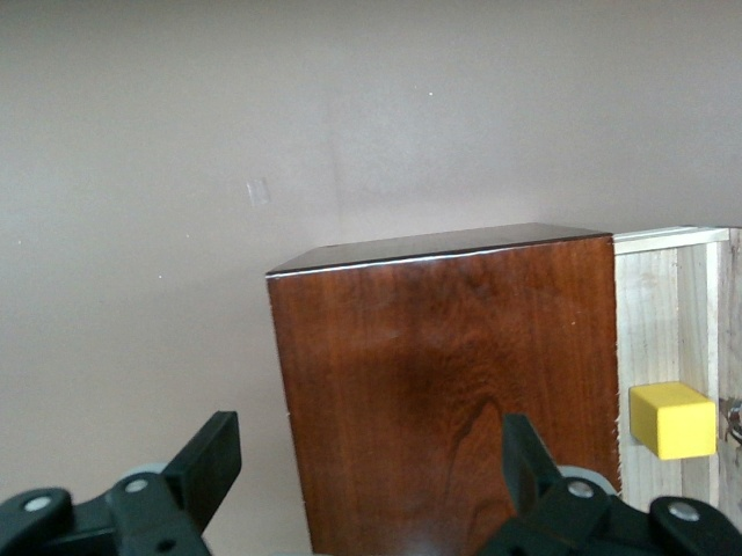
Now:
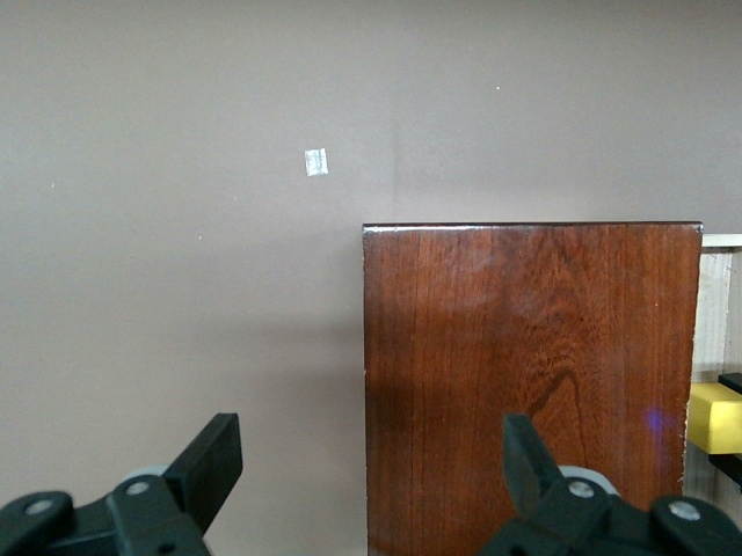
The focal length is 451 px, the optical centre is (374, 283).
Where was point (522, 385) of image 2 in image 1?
[443, 414]
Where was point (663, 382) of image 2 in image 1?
[590, 400]
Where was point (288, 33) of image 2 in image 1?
[214, 67]
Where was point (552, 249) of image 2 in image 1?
[457, 278]
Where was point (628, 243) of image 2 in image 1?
[536, 264]
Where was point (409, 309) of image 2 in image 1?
[322, 351]
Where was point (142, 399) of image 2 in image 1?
[129, 431]
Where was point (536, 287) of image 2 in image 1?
[445, 318]
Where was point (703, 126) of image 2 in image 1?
[654, 106]
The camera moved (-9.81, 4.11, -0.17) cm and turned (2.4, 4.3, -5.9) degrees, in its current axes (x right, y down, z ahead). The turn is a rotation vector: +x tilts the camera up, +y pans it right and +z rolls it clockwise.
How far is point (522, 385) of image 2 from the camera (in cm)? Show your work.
Same point in image 1: (443, 414)
Lens distortion: small
Corrected for the turn = (443, 414) rotated by (-2.4, -4.3, 5.9) degrees = (395, 438)
Disparity in x = 395 - 522 = -127 px
Pixels from centre = 395 - 374 = 21 px
Depth = (focal length × move right - pixels from centre × move ahead) / disparity = (451 × (-9.81) - 21 × (-0.17)) / (-127) = (-4424.31 - (-3.57)) / (-127) = -4420.74 / (-127) = 34.8 cm
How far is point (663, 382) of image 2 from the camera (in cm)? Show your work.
Same point in image 1: (590, 400)
Lens distortion: small
Corrected for the turn = (590, 400) rotated by (-2.4, -4.3, 5.9) degrees = (539, 436)
Disparity in x = 539 - 663 = -124 px
Pixels from centre = 539 - 374 = 165 px
Depth = (focal length × move right - pixels from centre × move ahead) / disparity = (451 × (-9.81) - 165 × (-0.17)) / (-124) = (-4424.31 - (-28.05)) / (-124) = -4396.26 / (-124) = 35.5 cm
